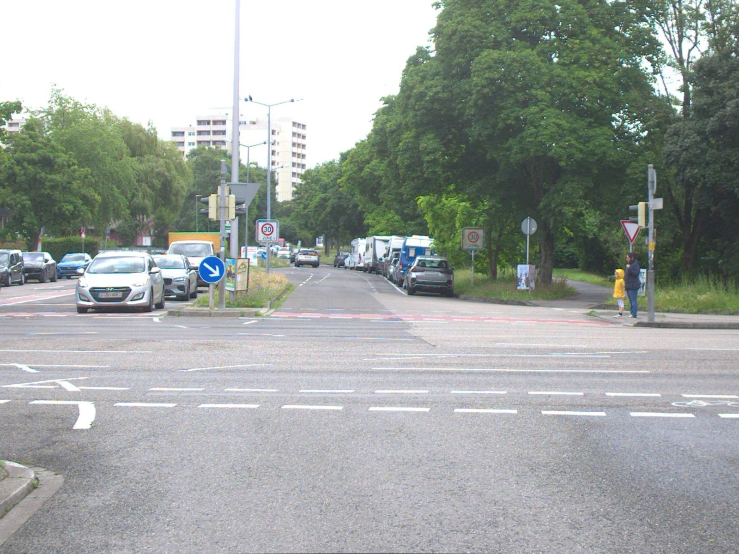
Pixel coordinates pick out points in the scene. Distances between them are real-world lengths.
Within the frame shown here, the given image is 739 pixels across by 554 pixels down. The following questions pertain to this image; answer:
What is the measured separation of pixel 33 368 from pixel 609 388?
657cm

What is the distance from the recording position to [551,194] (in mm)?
59405

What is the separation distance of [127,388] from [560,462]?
238 inches

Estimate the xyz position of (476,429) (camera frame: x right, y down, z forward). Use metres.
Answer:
(0.80, 1.13, 11.81)

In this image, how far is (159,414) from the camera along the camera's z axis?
12489mm

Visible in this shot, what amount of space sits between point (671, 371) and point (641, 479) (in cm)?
870

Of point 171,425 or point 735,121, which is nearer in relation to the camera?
point 171,425

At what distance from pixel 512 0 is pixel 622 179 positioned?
756cm

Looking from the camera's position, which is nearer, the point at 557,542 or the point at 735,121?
the point at 557,542

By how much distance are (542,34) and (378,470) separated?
49.8 metres

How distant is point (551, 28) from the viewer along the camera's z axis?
2213 inches

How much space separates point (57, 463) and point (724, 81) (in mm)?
46101

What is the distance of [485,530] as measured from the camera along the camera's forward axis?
800 centimetres

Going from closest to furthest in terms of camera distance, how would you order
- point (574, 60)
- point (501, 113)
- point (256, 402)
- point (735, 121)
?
1. point (256, 402)
2. point (735, 121)
3. point (501, 113)
4. point (574, 60)

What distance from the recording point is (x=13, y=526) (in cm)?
808

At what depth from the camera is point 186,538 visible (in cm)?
779

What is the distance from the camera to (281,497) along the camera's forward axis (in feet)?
29.3

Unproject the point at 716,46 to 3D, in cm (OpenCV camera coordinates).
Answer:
(1276, -844, 5839)

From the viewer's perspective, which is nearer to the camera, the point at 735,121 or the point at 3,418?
the point at 3,418

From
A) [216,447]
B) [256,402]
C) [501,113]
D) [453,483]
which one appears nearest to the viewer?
[453,483]

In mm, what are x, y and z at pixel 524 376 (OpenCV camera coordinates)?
(1709, 1085, 17434)

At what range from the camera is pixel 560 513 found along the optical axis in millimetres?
8450

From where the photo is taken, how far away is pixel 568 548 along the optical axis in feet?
24.9
